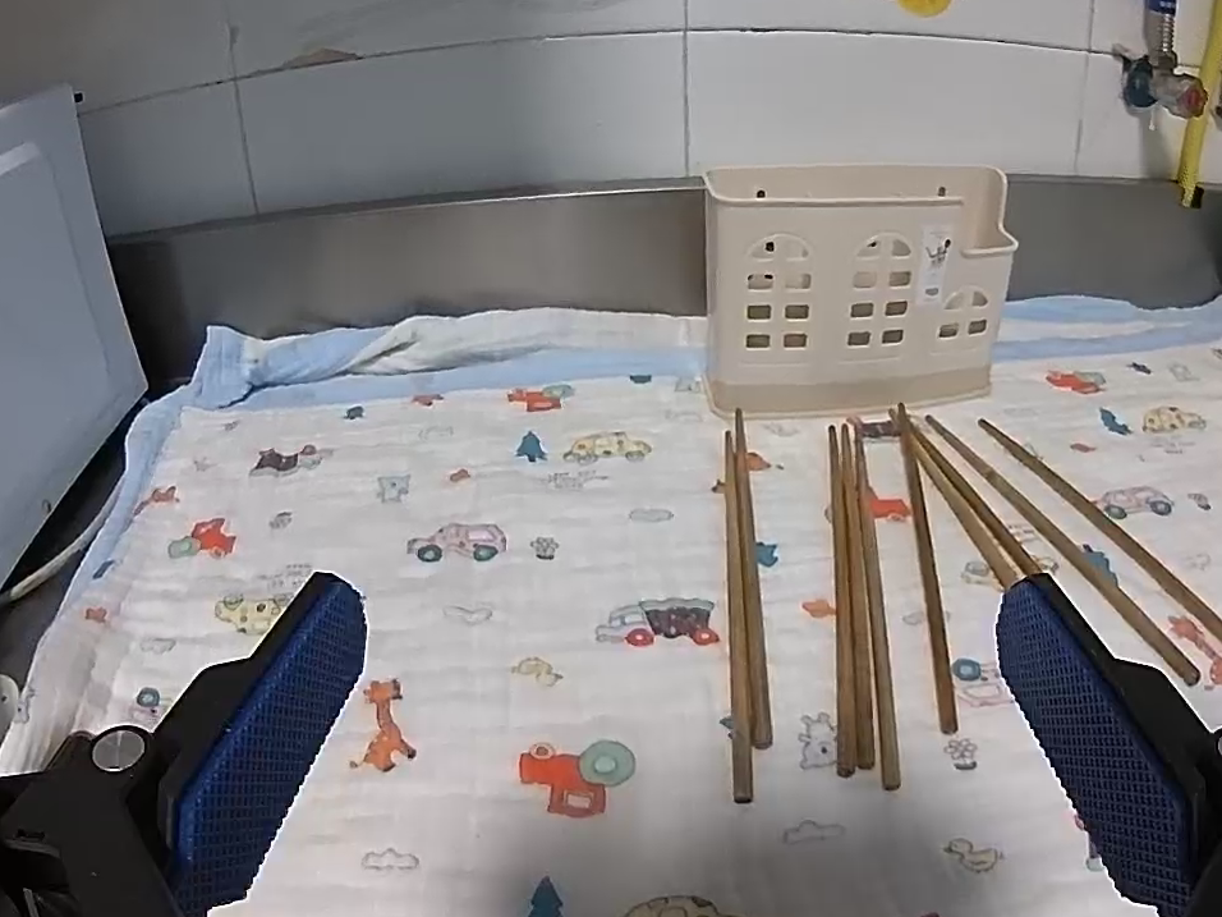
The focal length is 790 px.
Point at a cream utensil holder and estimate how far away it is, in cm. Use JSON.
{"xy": [853, 285], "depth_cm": 45.0}
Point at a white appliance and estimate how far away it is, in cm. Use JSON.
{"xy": [30, 325], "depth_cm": 36.2}
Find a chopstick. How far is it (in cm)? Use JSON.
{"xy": [1102, 522], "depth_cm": 38.1}
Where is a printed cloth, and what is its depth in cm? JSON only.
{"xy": [519, 885], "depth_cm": 22.5}
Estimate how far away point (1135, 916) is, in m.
0.191
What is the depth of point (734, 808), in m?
0.257
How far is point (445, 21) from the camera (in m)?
0.489
